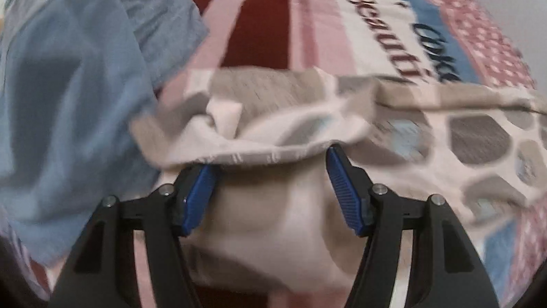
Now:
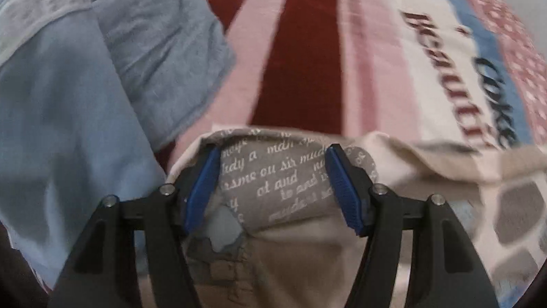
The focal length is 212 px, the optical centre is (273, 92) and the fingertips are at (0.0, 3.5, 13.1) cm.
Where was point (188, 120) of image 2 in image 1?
[171, 71]
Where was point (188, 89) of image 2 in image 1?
[173, 49]
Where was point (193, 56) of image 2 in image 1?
[177, 28]
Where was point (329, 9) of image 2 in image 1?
out of view
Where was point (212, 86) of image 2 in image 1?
[191, 48]
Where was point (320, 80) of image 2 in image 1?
[272, 39]
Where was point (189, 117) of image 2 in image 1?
[172, 69]
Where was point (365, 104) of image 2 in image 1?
[307, 52]
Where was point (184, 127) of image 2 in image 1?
[169, 76]
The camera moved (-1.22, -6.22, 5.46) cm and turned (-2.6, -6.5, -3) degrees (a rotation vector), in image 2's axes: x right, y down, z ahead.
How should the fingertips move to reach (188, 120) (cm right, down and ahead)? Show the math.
Same point in image 1: (171, 71)
Lens distortion: too large to triangulate
Estimated depth: about 17.3 cm
Right of the camera: about -7.5 cm
Down from the camera: about 2.4 cm
Offset = (right, down, depth) - fingertips = (-7.5, 2.4, 17.3) - (0.0, 3.5, 13.1) = (-7.5, -1.1, 4.2) cm
Is that point where the fingertips would close? no
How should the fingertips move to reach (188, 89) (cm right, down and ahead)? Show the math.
Same point in image 1: (173, 49)
Lens distortion: too large to triangulate
Estimated depth: about 18.0 cm
Right of the camera: about -7.6 cm
Down from the camera: about -0.3 cm
Offset = (right, down, depth) - fingertips = (-7.6, -0.3, 18.0) - (0.0, 3.5, 13.1) = (-7.6, -3.8, 4.9) cm
Is that point where the fingertips would close? no
